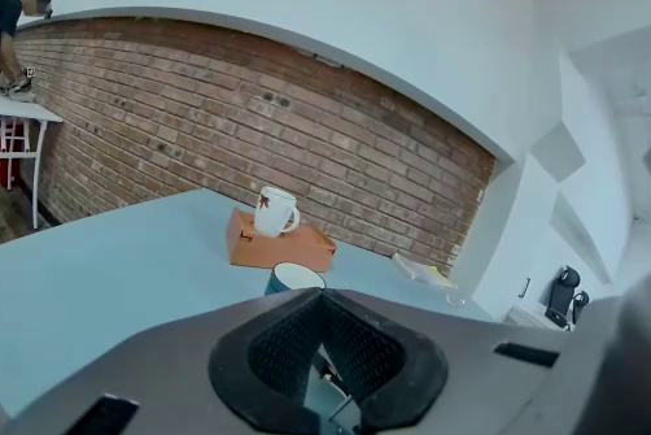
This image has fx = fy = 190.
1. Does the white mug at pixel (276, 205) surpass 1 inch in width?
Yes.
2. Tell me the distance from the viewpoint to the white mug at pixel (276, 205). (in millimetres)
The camera is 372 millimetres from the white mug at pixel (276, 205).
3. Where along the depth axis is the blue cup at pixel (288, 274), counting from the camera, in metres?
It's 0.259 metres away.
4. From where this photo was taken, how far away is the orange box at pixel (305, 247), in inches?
Depth: 16.5 inches.
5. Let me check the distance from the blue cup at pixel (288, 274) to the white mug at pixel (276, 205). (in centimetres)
My estimate is 14.9 centimetres.
